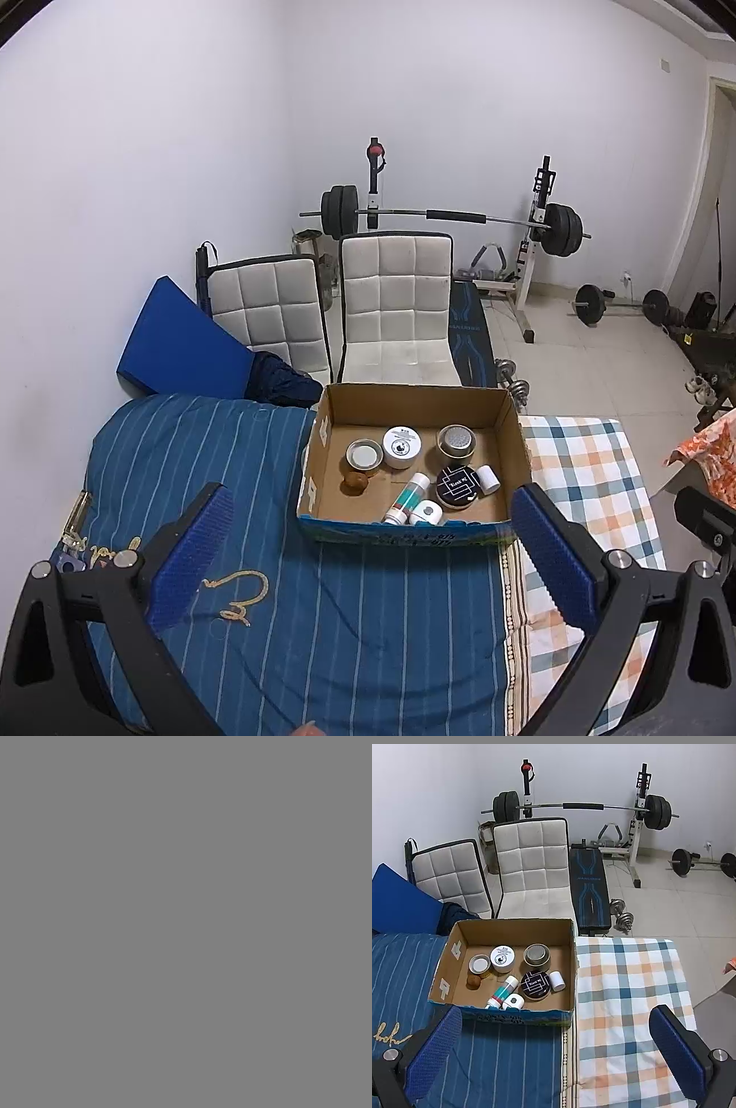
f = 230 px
The teal-banded tube at (503, 991) is at a depth of 546 mm.
The segment joining the teal-banded tube at (503, 991) and the black round tin at (535, 984) has a length of 84 mm.
The checked blanket at (630, 1022) is at a depth of 496 mm.
The black round tin at (535, 984) sits 551 mm from the camera.
Of the point at (584, 1072) and the point at (611, 1000), nearest the camera position is the point at (584, 1072).
From the checked blanket at (630, 1022) to the point at (625, 970) it is 152 mm.
The scene depth at the point at (549, 1072) is 433 mm.
